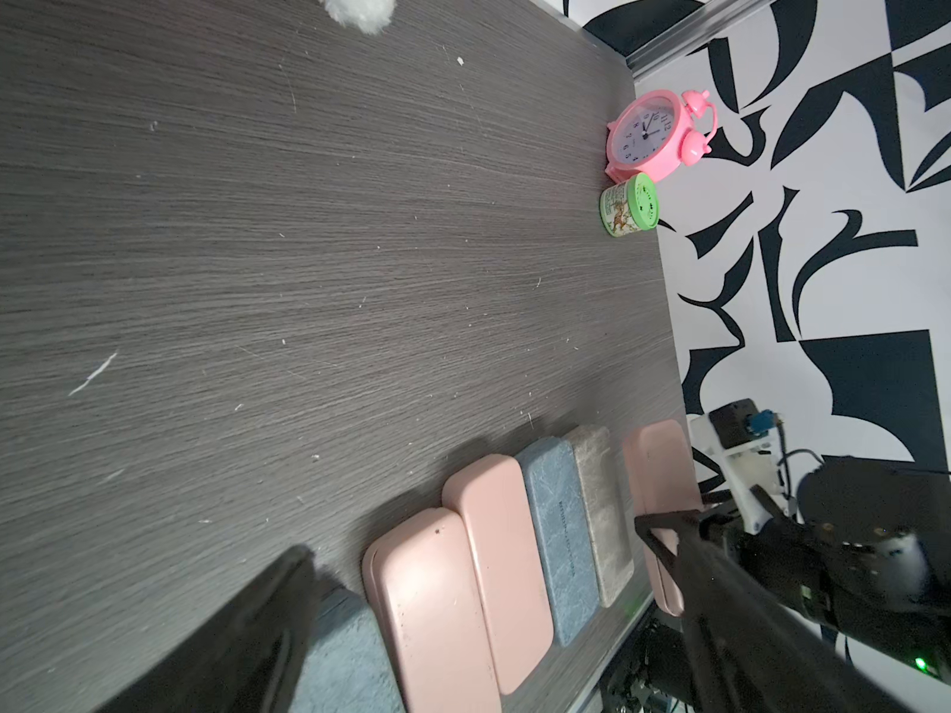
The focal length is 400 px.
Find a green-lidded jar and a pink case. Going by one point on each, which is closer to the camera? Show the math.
Green-lidded jar: pixel (630, 204), depth ≈ 50.7 cm
Pink case: pixel (483, 494), depth ≈ 30.7 cm
Compare the depths: 30.7 < 50.7
Answer: pink case
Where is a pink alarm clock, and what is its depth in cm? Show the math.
Location: (654, 137)
Edges: (608, 136), (712, 136)
Apparent span = 712 − 608 = 104 px
True span ≈ 13.1 cm
Distance = focal length × true span / apparent span = 400 × 13.1 / 104 = 50.4 cm
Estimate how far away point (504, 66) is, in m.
0.43
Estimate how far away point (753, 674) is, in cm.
7.1
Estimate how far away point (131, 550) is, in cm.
19.0
